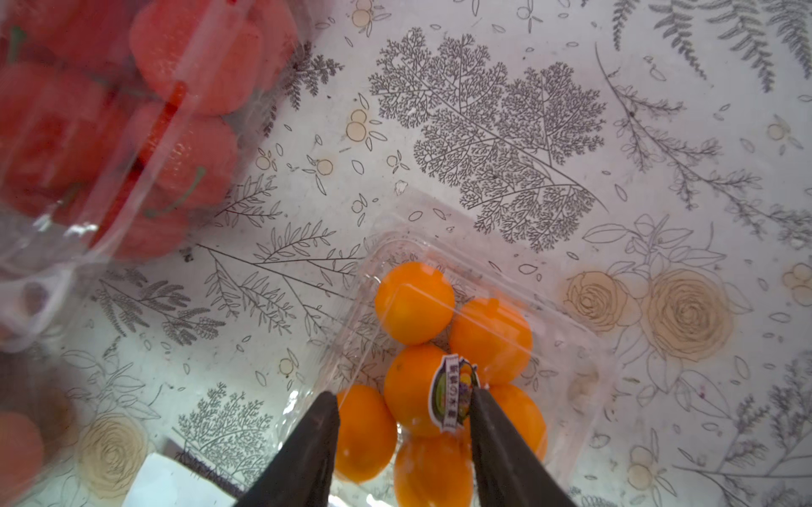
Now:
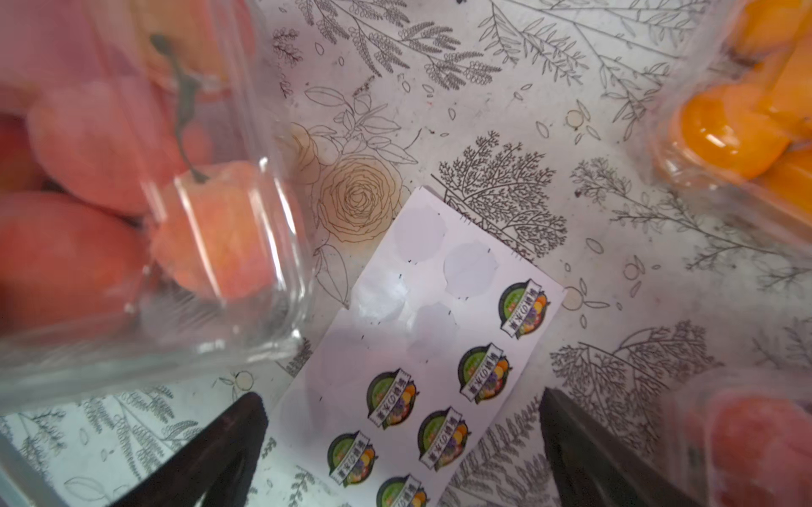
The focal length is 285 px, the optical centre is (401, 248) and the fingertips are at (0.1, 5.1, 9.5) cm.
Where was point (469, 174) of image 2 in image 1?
[203, 425]
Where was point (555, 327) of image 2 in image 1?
out of view
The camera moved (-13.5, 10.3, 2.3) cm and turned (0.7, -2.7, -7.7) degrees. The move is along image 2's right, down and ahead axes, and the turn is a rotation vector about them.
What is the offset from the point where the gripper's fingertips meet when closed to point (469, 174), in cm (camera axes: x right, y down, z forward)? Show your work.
Same point in image 1: (203, 425)
Lens distortion: small
Without the rotation = (203, 425) rotated by (-0.7, 2.7, 7.7) degrees = (200, 397)
Disparity in x = 200 - 469 = -269 px
Pixels from centre = 200 - 401 = -201 px
Depth = (focal length · move right - pixels from centre · move ahead) / disparity = (285 · (-13.5) - (-201) · 2.3) / (-269) = (-3847.5 - (-462.3)) / (-269) = -3385.2 / (-269) = 12.6 cm
Right of the camera ≈ 3.0 cm
Down from the camera ≈ -3.0 cm
From the fingertips = (right, down, depth) - fingertips = (3.0, -3.0, 12.6) - (0.1, 5.1, 9.5) = (2.9, -8.1, 3.1) cm
Would the fingertips close on that exact spot? no
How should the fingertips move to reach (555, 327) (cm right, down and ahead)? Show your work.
Same point in image 1: out of view, so can't triangulate
Depth by eye ≈ 11.6 cm
Right of the camera ≈ 6.3 cm
Down from the camera ≈ 3.0 cm
From the fingertips = (right, down, depth) - fingertips = (6.3, 3.0, 11.6) - (0.1, 5.1, 9.5) = (6.2, -2.1, 2.1) cm
Would the fingertips close on that exact spot? no
